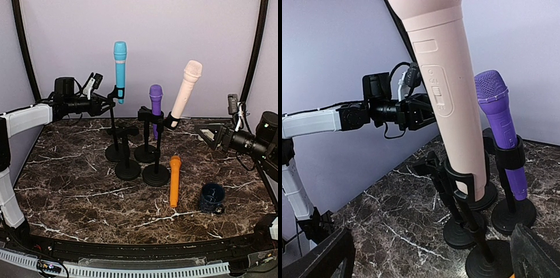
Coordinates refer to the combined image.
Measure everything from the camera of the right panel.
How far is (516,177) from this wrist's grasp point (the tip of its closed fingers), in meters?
0.251

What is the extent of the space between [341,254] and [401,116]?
361mm

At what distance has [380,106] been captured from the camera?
0.474 m

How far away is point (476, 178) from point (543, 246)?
0.350 feet

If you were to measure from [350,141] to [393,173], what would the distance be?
231 mm

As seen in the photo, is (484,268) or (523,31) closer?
(484,268)

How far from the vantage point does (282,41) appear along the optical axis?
59.5 cm

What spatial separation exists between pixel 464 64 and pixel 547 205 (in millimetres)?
436

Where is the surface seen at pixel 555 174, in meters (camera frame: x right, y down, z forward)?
(0.361, 0.097, 0.446)

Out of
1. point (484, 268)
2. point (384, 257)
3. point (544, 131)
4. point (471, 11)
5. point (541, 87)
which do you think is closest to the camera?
point (484, 268)

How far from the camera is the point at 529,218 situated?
0.367 metres

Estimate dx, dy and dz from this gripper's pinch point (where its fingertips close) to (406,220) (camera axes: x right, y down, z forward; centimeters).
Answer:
(-5.2, 19.3, 47.3)

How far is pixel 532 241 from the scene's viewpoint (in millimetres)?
69

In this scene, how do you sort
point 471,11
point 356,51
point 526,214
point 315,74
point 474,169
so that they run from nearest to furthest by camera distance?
point 474,169, point 526,214, point 471,11, point 315,74, point 356,51

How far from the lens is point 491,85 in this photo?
0.776 feet

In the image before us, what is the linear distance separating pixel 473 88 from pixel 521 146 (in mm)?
187

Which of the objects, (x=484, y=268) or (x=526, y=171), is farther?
(x=526, y=171)

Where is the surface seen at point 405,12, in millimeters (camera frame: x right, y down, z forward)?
(-9, -67, 91)

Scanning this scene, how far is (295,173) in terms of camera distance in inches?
19.36

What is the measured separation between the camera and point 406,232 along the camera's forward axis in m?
0.520

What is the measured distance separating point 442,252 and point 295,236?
0.713m

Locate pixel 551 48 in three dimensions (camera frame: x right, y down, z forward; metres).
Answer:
(0.339, -0.240, 0.404)

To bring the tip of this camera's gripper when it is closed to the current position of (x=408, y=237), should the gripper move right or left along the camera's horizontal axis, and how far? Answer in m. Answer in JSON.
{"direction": "left", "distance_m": 0.042}

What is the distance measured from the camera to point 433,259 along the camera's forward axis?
408mm

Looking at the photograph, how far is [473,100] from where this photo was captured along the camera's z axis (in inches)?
5.04

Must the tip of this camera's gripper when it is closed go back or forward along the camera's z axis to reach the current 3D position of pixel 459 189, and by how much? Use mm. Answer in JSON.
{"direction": "forward", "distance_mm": 99}

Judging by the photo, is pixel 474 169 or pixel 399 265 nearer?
pixel 474 169
